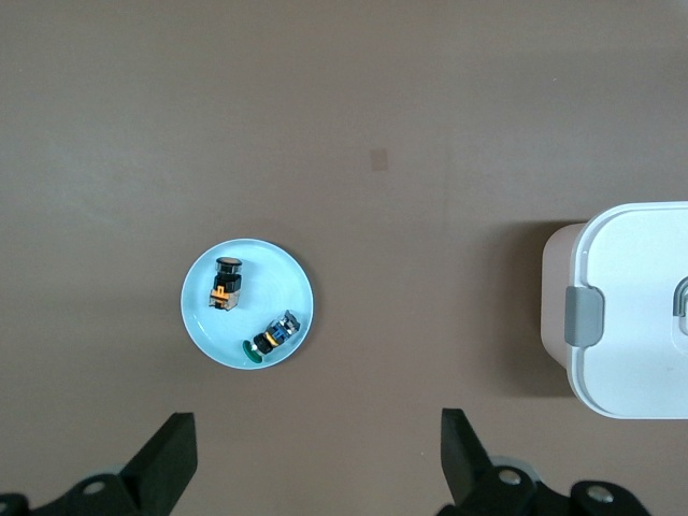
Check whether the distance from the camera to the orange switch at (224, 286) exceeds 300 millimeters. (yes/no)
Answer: Yes.
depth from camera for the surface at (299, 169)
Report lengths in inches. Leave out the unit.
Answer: 22.8
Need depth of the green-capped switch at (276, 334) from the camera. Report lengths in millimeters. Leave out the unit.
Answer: 568
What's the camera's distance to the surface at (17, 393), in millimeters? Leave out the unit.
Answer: 616
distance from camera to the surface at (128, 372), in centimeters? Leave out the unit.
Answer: 61.1
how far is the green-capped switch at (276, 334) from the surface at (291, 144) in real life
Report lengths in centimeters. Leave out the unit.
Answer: 26.3
